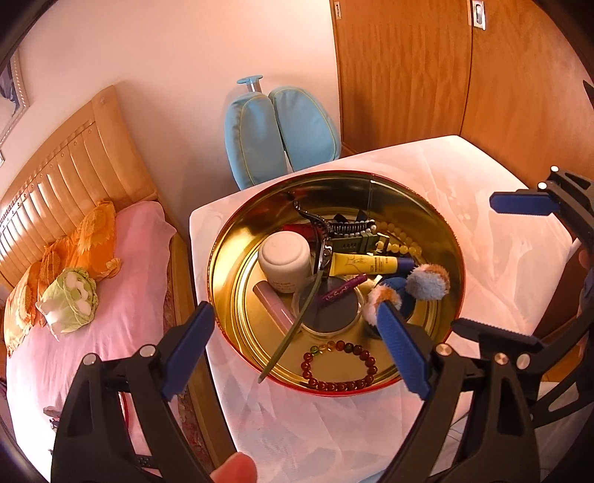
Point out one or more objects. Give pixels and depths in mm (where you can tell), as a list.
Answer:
- white jar (284, 258): 239 mm
- blue bag (255, 137): 707 mm
- yellow bead strand (404, 250)
- pink sheet (104, 282): 616 mm
- fluffy blue hair tie (427, 282)
- green-strapped watch (358, 245): 267 mm

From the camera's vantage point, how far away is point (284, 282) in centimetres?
25.0

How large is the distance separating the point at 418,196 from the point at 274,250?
0.605ft

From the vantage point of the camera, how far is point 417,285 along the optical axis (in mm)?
180

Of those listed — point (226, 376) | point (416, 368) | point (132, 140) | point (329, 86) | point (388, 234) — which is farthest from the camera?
point (329, 86)

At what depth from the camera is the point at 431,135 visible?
64.4cm

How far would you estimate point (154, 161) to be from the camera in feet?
3.020

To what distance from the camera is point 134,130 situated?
76.1 cm

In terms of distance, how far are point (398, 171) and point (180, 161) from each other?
100.9 cm

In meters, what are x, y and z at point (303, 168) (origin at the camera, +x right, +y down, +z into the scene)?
(0.034, -0.298, 0.863)

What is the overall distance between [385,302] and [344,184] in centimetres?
23.1

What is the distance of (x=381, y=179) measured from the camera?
0.277 meters

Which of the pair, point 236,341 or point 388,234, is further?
point 388,234

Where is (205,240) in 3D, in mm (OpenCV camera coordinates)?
(-148, -5, 360)

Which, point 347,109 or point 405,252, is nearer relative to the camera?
point 405,252

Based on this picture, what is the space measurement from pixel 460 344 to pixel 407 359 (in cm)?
21.0

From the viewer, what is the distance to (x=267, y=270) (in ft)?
0.791

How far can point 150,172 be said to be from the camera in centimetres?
94.6
